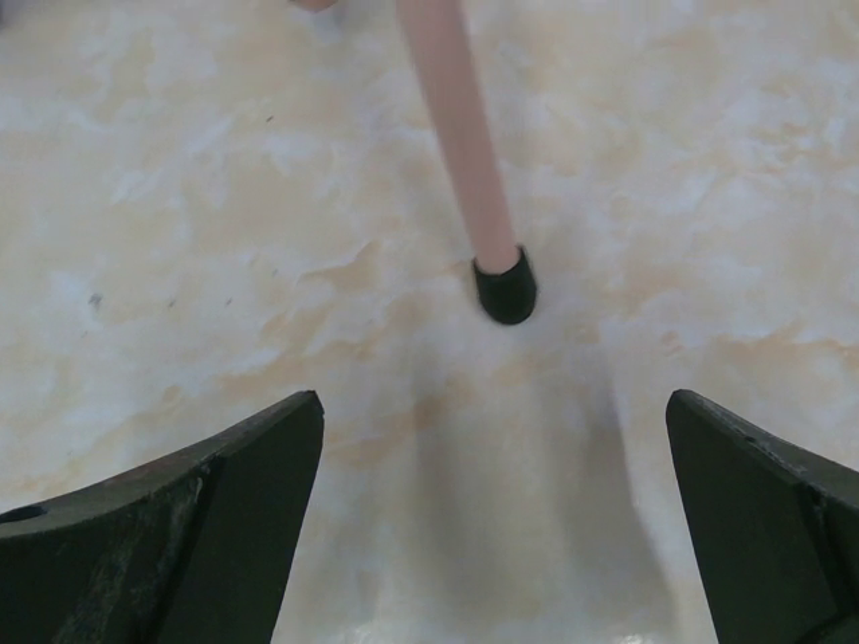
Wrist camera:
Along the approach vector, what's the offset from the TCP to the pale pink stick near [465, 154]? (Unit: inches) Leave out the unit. 1.6
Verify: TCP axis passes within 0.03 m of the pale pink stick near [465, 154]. No
